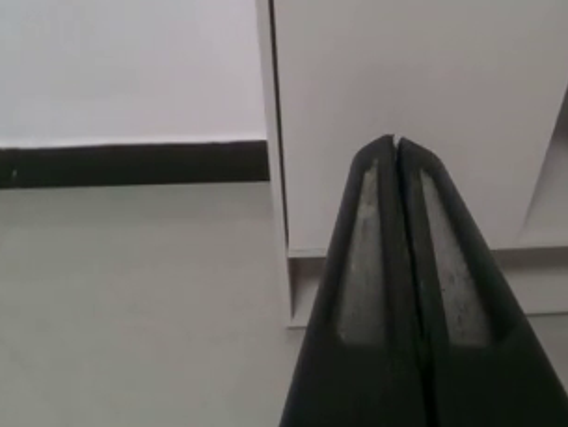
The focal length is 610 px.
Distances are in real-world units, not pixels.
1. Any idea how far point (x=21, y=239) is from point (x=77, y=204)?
Roughly 8.2cm
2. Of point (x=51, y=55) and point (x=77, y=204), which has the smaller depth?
Point (x=51, y=55)
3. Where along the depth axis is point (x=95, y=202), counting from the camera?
Roughly 86.8cm
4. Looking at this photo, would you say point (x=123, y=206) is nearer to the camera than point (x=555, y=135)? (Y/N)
N
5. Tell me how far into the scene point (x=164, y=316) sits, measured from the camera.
Roughly 73.8cm
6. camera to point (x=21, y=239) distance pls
Roughly 83.0cm
